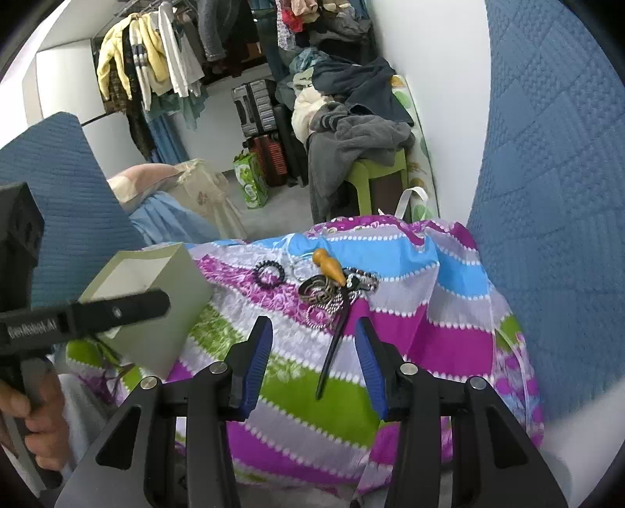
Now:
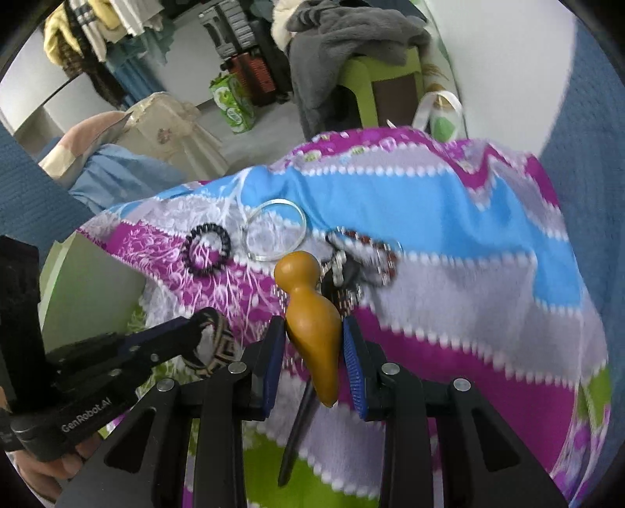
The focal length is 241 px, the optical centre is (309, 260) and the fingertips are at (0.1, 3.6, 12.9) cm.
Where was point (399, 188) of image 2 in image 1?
[379, 246]
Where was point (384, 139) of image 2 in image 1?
[373, 222]
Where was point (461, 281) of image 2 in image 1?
[409, 285]
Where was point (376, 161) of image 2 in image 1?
[368, 233]
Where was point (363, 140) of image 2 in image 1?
[362, 222]
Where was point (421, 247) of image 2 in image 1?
[390, 275]
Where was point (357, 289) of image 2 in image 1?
[358, 291]
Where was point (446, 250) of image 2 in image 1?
[402, 273]
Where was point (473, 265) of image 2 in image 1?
[413, 275]
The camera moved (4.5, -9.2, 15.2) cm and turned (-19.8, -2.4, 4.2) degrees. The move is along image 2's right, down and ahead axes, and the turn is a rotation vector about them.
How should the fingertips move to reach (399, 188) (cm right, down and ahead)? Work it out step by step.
Match in image 1: (379, 246)
Lens distortion: too large to triangulate
Depth ~ 16.7 cm
Right of the camera ~ 6.7 cm
Down from the camera ~ -5.5 cm
Offset = (right, down, depth) - fingertips = (6.7, -5.5, 16.7) - (0.1, 3.6, 12.9) = (6.6, -9.1, 3.8) cm
If I closed now, would that point be between the fingertips? no
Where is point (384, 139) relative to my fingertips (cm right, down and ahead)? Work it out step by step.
Match in image 1: (373, 222)
Lens distortion: too large to triangulate
Depth ~ 19.0 cm
Right of the camera ~ 6.7 cm
Down from the camera ~ -11.0 cm
Offset = (right, down, depth) - fingertips = (6.7, -11.0, 19.0) - (0.1, 3.6, 12.9) = (6.6, -14.6, 6.1) cm
If I closed now, would that point be between the fingertips? no
